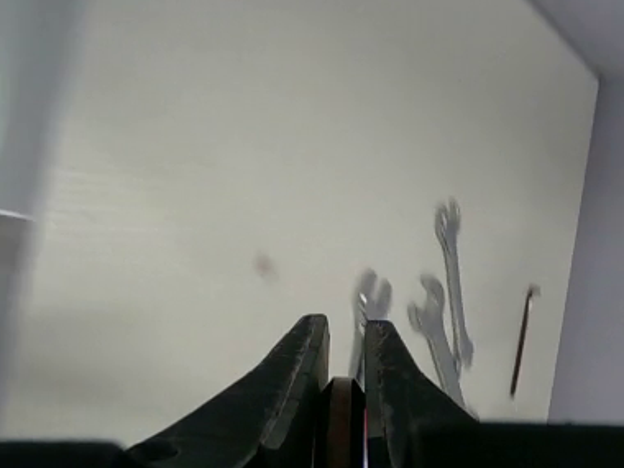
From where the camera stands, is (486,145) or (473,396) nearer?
(486,145)

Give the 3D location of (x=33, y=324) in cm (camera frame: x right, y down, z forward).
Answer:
(-10.4, 3.4, 25.0)

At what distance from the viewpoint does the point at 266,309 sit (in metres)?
0.355

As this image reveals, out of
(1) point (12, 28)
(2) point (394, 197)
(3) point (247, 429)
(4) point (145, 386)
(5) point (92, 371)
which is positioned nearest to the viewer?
(3) point (247, 429)

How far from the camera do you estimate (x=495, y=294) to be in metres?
0.620

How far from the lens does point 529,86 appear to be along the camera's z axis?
0.624 metres

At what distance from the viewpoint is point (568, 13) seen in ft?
2.141

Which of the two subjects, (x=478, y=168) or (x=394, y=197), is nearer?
(x=394, y=197)

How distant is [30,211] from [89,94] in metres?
0.050

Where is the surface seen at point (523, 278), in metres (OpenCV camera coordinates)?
(0.230, 0.048, 0.682)

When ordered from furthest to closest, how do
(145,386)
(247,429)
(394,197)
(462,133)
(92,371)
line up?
(462,133) > (394,197) > (145,386) > (92,371) > (247,429)

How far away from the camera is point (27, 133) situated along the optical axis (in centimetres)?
23.9

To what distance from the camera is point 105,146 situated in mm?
265

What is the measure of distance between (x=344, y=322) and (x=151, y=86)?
202 mm

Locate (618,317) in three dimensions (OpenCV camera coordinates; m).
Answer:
(0.421, 0.115, 0.844)

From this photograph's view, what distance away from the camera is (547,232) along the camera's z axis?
2.391ft

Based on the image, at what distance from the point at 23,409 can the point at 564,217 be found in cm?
67.2

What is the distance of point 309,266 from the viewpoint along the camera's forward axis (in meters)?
0.380

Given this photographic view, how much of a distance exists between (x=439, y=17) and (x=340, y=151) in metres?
0.151

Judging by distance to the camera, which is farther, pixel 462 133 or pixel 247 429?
pixel 462 133

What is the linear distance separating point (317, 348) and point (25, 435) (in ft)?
0.587

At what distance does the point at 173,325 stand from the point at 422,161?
0.242 metres

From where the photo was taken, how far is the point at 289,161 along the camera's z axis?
0.354 meters
